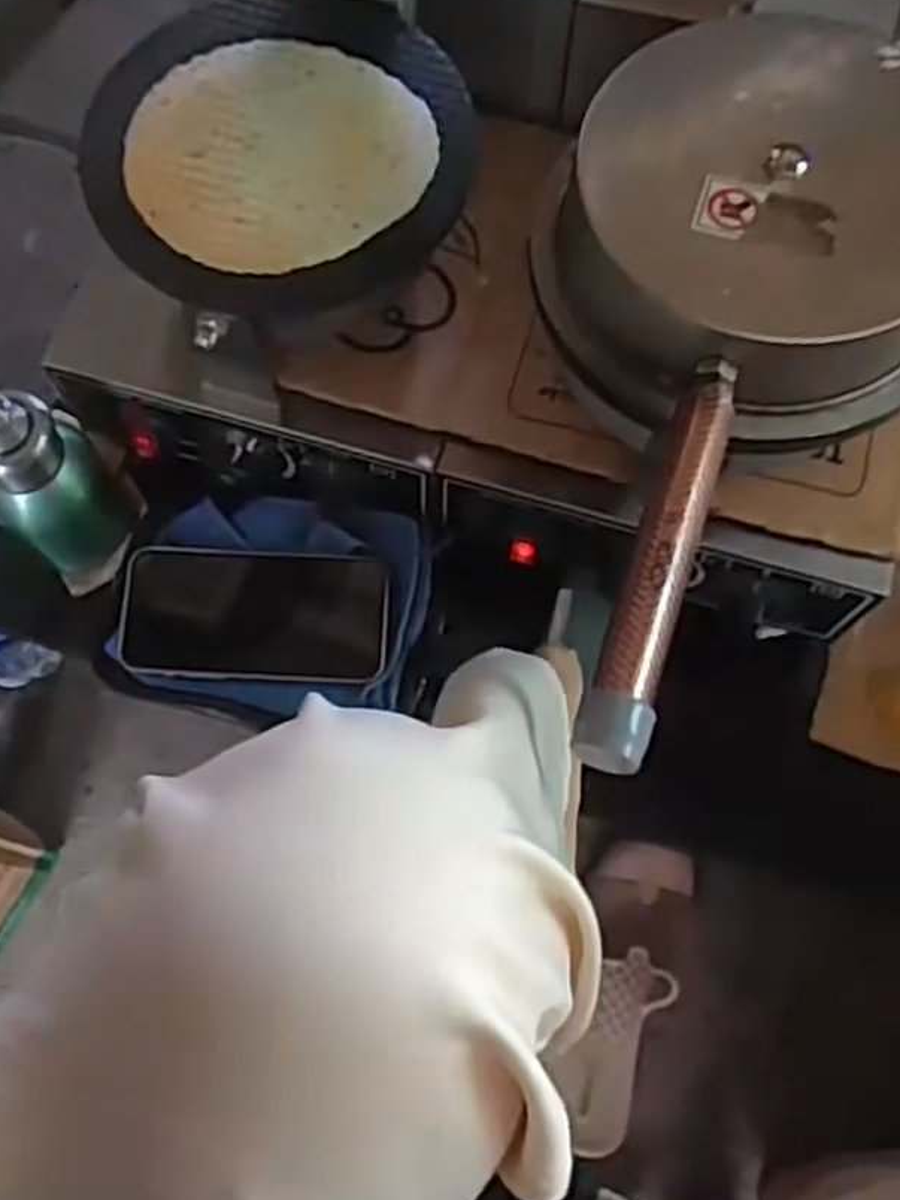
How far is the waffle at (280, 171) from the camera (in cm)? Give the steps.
Edge pixels: (121, 163), (438, 163)
Physical size ≈ 16.5 cm
Apparent size = 438 − 121 = 317 px
Focal length ≈ 1000 px
Depth = focal length × physical size / apparent size = 1000 × 16.5 / 317 = 52.1 cm
